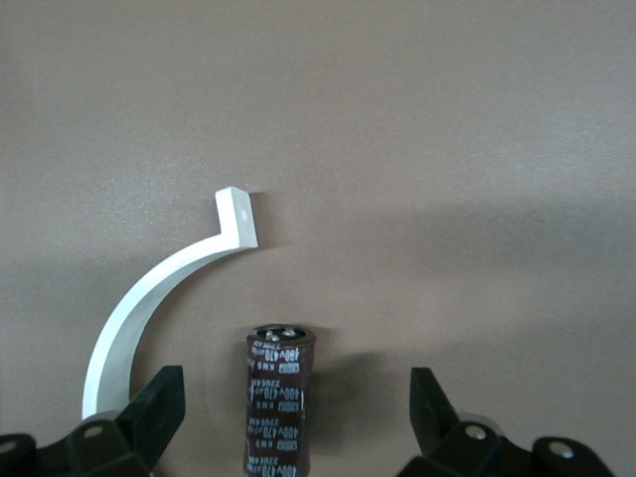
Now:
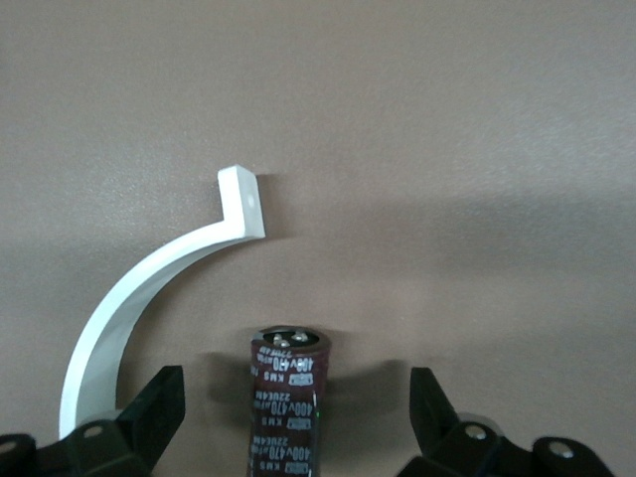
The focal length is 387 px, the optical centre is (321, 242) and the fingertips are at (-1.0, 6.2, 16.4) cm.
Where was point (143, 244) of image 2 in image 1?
[152, 255]
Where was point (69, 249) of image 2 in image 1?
[87, 261]
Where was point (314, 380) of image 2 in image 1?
[300, 369]
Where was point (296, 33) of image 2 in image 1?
[282, 70]
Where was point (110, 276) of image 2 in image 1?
[123, 284]
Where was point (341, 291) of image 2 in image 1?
[325, 293]
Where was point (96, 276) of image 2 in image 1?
[111, 284]
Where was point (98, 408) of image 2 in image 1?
[115, 400]
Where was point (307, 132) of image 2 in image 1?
[293, 155]
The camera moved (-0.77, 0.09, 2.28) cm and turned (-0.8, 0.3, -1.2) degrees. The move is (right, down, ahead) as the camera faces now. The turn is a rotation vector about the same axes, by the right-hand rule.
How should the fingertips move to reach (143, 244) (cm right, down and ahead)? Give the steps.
In image 1: (152, 255)
Lens distortion: small
Corrected for the turn = (152, 255) rotated by (0.8, -0.3, 1.2) degrees = (149, 246)
Parallax in x = 149 − 143 = 6 px, too small to triangulate
Depth by eye ≈ 16.0 cm
Right of the camera = (x − centre x) × depth ÷ focal length = (143 − 321) × 16.0 ÷ 387 = -7.4 cm
Down from the camera = (y − centre y) × depth ÷ focal length = (244 − 242) × 16.0 ÷ 387 = 0.1 cm
From the fingertips = (right, down, depth) − fingertips = (-7.4, 0.1, 16.0) − (-1.0, 6.2, 16.4) = (-6.4, -6.1, -0.4) cm
Between the fingers? no
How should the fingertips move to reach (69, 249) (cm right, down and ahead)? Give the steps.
In image 1: (87, 261)
Lens distortion: small
Corrected for the turn = (87, 261) rotated by (0.8, -0.3, 1.2) degrees = (84, 251)
Parallax in x = 84 − 69 = 15 px
Pixels from centre = 84 − 321 = -237 px
Depth = (focal length × move right − pixels from centre × move ahead) ÷ parallax = (387 × (-0.77) − (-237) × 2.28) ÷ 15 = (-297.99 − (-540.36)) ÷ 15 = 242.37 ÷ 15 = 16.2 cm
Right of the camera = (x − centre x) × depth ÷ focal length = (69 − 321) × 16.2 ÷ 387 = -10.5 cm
Down from the camera = (y − centre y) × depth ÷ focal length = (249 − 242) × 16.2 ÷ 387 = 0.3 cm
From the fingertips = (right, down, depth) − fingertips = (-10.5, 0.3, 16.2) − (-1.0, 6.2, 16.4) = (-9.5, -5.9, -0.2) cm
Between the fingers? no
